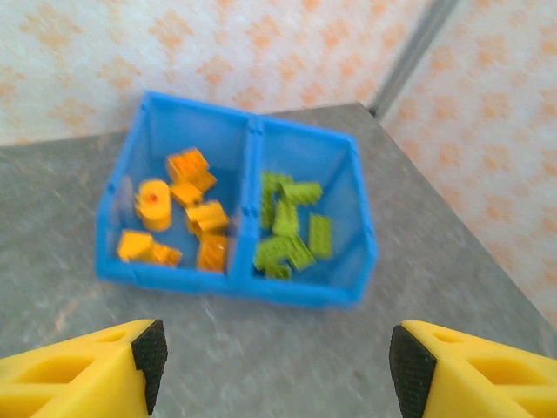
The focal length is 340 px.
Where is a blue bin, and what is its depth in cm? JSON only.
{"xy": [332, 161], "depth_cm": 53.5}
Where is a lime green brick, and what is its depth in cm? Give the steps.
Pixel: (298, 193)
Edges: (301, 183), (301, 205)
Span in pixels = 205 - 183 = 22 px
Real span ≈ 3.4 cm
Depth = focal length × real span / span in pixels = 340 × 3.4 / 22 = 52.5 cm
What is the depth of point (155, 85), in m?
0.522
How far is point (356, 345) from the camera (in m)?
0.442
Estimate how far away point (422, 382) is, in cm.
7.6
